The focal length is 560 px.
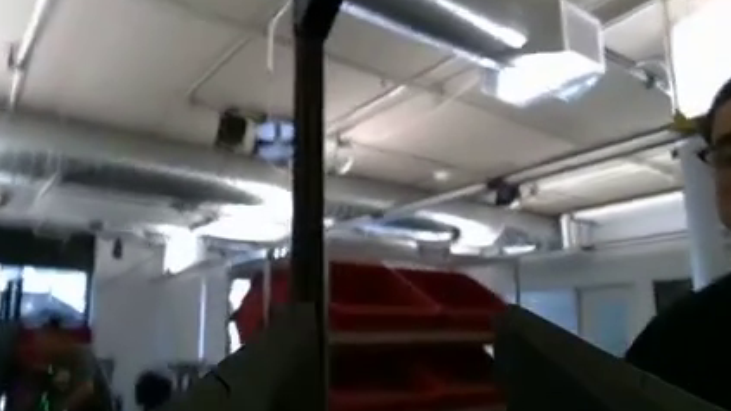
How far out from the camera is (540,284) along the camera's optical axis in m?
4.824

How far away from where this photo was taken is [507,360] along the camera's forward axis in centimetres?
9.4

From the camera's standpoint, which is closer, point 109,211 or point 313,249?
point 313,249

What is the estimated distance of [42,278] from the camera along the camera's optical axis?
4.195 metres

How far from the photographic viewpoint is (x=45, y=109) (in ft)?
12.148

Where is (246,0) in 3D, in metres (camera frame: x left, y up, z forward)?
(0.582, 0.997, 2.768)

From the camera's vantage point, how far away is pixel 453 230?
4.811 metres

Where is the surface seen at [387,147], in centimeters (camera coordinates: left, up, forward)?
(-16.7, 43.0, 422.9)

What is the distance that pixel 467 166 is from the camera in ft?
14.944

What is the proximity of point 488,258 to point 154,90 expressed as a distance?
2.970 m

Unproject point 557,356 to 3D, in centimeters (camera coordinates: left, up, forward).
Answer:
(-2.7, -2.2, 7.9)

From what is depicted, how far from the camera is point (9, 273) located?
410.7 centimetres

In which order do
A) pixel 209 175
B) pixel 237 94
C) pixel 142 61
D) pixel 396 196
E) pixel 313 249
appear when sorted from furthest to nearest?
pixel 396 196 → pixel 209 175 → pixel 237 94 → pixel 142 61 → pixel 313 249

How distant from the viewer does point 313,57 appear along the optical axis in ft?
2.555

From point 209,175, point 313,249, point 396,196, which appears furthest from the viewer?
point 396,196

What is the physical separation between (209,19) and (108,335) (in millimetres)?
2601

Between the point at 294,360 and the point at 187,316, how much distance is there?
469.4 cm

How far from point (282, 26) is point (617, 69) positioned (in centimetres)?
193.7

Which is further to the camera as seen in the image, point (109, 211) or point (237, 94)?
point (109, 211)

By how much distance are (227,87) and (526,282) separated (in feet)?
9.743

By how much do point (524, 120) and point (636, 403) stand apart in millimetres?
3981

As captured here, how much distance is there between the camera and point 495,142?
13.654 ft

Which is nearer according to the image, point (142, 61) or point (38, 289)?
point (142, 61)
